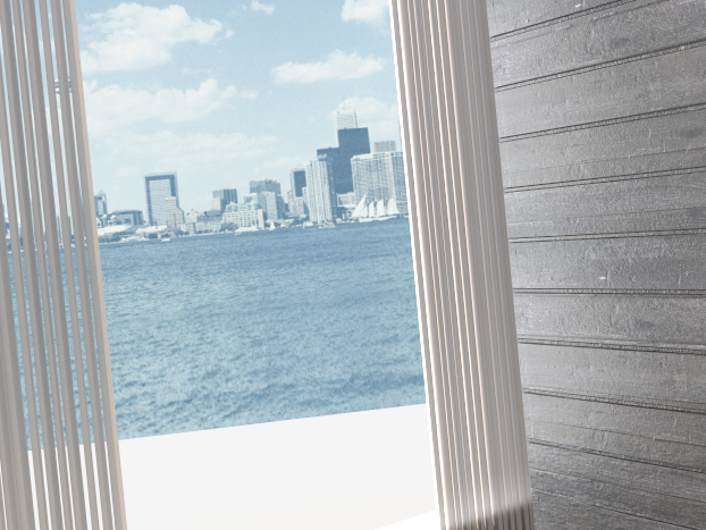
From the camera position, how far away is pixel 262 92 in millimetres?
31361

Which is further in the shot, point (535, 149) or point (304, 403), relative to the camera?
point (304, 403)

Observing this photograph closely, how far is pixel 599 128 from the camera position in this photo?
2.21 meters

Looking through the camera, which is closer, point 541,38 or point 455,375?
point 541,38

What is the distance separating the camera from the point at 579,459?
2.38 m

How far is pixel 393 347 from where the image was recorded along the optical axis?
32.0 m

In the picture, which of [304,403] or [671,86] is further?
[304,403]

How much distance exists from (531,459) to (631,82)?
98 centimetres

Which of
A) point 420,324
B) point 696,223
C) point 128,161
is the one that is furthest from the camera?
point 128,161

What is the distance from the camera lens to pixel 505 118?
2.46 m

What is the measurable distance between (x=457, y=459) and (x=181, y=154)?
29077mm

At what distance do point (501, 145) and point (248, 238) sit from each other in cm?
2927

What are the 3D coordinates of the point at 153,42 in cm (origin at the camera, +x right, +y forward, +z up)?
(-608, 3109, 682)

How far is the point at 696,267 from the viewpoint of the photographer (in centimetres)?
203

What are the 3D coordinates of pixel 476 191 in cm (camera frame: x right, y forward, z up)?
(38, 304, 22)

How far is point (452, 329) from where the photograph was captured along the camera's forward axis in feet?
9.93

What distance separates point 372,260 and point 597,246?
97.0 feet

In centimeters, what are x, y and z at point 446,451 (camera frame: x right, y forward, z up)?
(28, 297, -55)

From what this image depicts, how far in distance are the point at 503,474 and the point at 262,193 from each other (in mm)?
28700

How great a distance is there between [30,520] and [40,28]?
30.8 metres

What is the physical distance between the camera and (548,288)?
2404 mm

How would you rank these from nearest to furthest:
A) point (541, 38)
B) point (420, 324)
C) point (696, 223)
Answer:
point (696, 223), point (541, 38), point (420, 324)

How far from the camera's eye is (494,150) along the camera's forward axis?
3.09 meters
